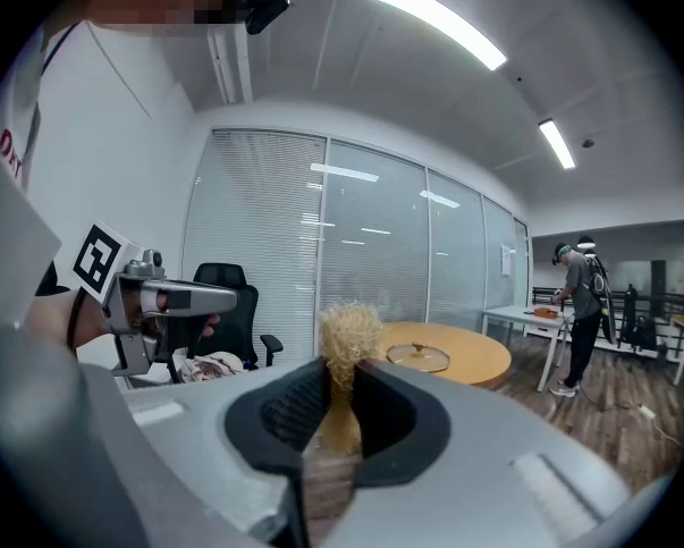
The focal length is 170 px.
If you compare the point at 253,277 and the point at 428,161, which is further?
the point at 428,161

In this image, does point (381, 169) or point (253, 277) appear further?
point (381, 169)

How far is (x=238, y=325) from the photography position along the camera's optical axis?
43.13 inches

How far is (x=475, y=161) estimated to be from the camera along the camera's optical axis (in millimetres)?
2064

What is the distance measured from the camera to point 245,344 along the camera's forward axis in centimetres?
109.3

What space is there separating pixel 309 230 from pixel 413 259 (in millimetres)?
1047

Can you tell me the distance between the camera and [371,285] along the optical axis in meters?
1.527

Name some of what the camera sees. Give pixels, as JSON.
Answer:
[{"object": "tuft", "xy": [347, 329]}]

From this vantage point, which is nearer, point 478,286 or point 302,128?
point 302,128

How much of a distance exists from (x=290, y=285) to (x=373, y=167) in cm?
138.6

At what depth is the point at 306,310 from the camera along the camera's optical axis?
1372 mm

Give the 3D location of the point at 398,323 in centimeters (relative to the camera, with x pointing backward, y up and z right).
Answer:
(-144.9, -44.4, 50.3)

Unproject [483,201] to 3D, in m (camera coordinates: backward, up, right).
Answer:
(-2.059, 1.105, 2.163)

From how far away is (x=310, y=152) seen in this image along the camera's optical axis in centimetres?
136.5

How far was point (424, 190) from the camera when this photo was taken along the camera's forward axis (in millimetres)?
1707

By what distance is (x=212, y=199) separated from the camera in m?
1.153

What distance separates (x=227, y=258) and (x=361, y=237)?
113.2cm

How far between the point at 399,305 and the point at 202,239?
72.34 inches
